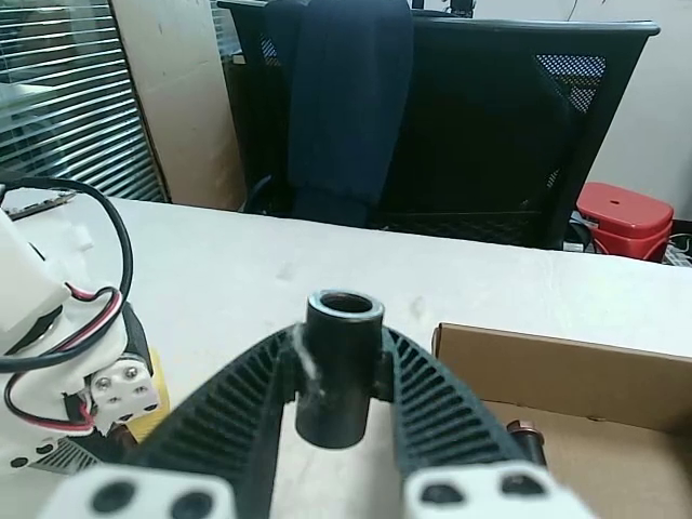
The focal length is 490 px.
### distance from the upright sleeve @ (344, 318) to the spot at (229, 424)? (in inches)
Around 1.5 in, point to point.

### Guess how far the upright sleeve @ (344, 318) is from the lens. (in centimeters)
12.2 cm from the camera.

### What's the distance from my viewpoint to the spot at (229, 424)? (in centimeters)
Roughly 9.8 cm.

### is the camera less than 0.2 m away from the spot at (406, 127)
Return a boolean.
false

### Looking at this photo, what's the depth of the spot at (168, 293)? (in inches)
Maybe 15.4 in.

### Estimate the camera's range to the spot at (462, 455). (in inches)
Its depth is about 3.5 in.

